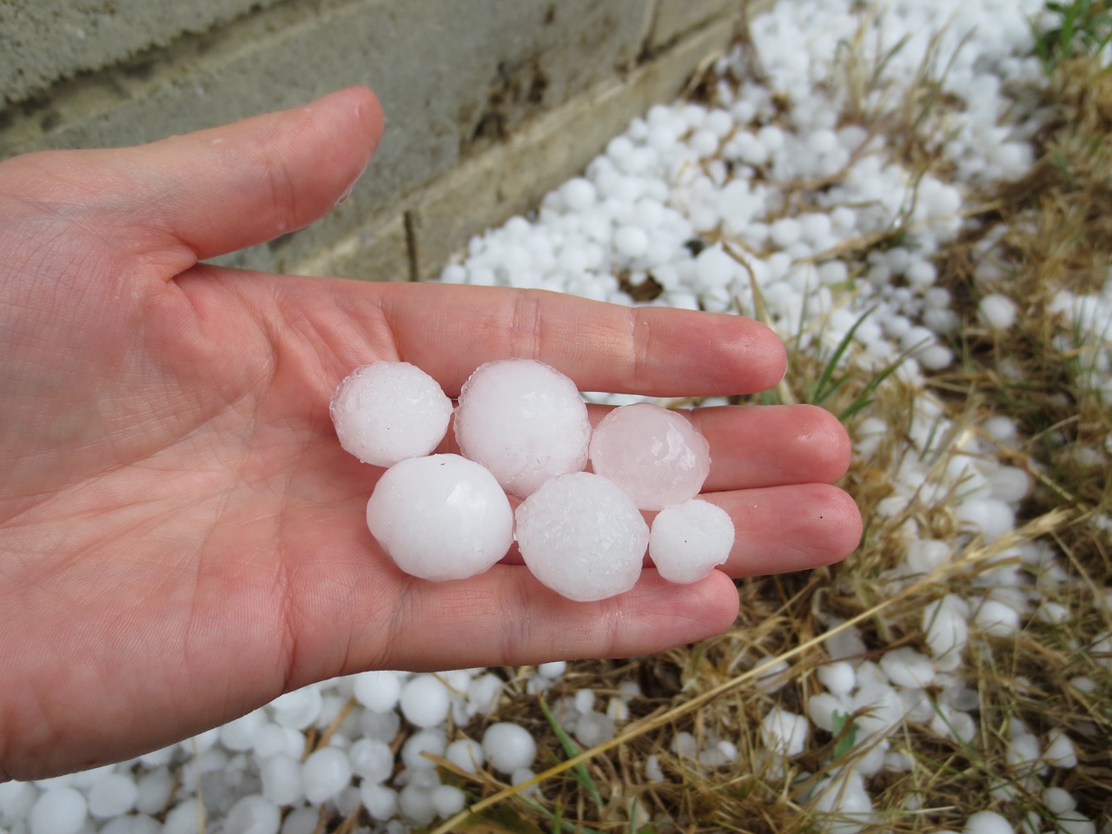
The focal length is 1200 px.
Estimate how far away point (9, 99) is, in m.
0.227
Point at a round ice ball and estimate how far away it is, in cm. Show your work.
Pixel: (440, 517)
Opposite edges: (370, 499), (512, 536)
Size in the image = sqrt((512 - 370)**2 + (536 - 499)**2) = 147 px
Physical size ~ 2.6 cm
Depth = focal length * physical size / size in the image = 1200 * 2.6 / 147 = 21.2 cm
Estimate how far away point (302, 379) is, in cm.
23.7
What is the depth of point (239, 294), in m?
0.237
